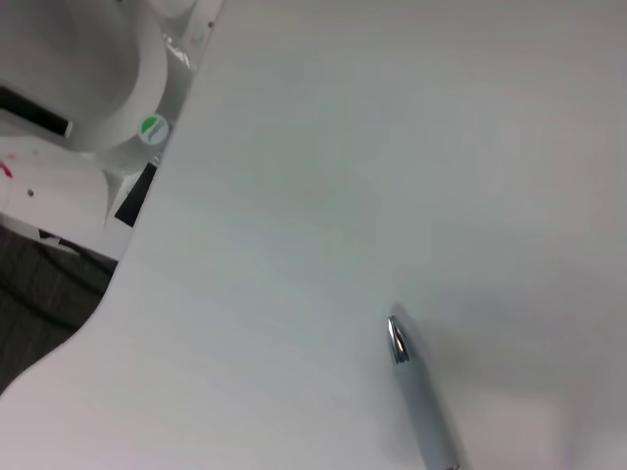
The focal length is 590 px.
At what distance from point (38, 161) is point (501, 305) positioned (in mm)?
731

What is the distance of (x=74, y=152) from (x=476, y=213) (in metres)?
0.61

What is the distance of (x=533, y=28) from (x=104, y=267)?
100.1 cm

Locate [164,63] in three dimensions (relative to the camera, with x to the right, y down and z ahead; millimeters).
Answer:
(-180, -200, 688)

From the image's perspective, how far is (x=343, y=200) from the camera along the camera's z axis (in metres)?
0.23

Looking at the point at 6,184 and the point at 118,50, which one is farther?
the point at 6,184

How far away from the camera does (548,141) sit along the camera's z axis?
221 mm

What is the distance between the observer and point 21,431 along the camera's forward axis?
9.01 inches

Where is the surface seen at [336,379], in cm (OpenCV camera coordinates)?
(0.6, 5.3, 22.0)

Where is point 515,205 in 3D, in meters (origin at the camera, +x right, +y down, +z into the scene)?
(0.072, -0.012, 0.220)

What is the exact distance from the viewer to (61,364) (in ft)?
0.75

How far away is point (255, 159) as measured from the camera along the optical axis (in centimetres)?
23.0

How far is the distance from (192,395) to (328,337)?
0.06 metres

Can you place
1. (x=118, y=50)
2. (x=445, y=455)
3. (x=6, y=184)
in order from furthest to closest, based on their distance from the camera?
(x=6, y=184) > (x=118, y=50) > (x=445, y=455)

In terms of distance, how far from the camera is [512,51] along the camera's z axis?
8.86 inches

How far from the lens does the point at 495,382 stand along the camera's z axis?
0.21 meters

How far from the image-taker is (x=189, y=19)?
0.77 meters

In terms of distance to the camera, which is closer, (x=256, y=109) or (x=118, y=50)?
(x=256, y=109)

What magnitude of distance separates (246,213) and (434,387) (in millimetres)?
95

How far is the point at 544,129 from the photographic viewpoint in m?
0.22

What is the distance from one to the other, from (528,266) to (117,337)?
6.16 inches

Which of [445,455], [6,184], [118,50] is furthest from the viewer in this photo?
[6,184]

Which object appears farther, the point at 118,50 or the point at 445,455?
the point at 118,50
